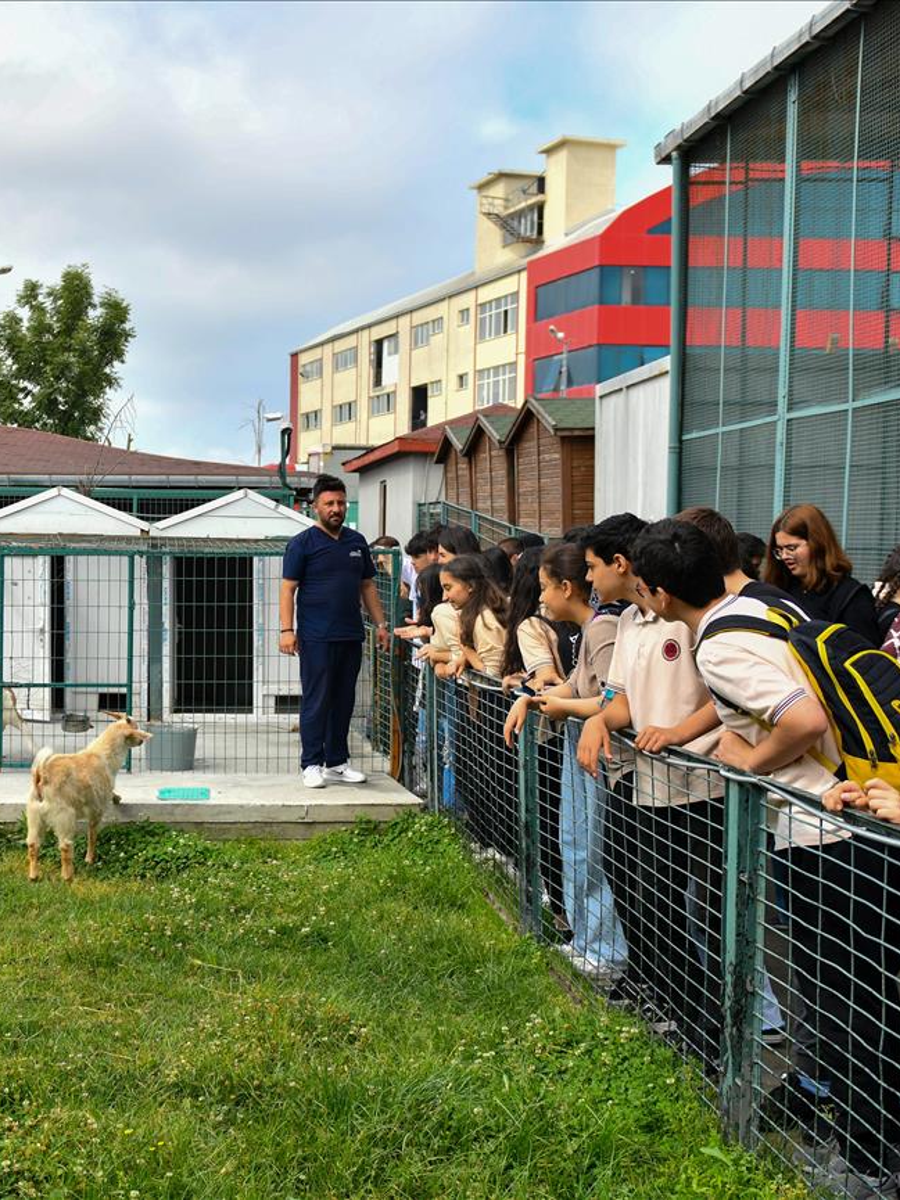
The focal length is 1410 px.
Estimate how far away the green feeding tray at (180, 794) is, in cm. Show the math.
Edge pixels: (156, 793), (211, 793)
Actual span ≈ 34.5 cm
Apparent span = 211 − 156 = 55 px
Depth = focal length × actual span / apparent span = 1410 × 34.5 / 55 = 884.5 cm
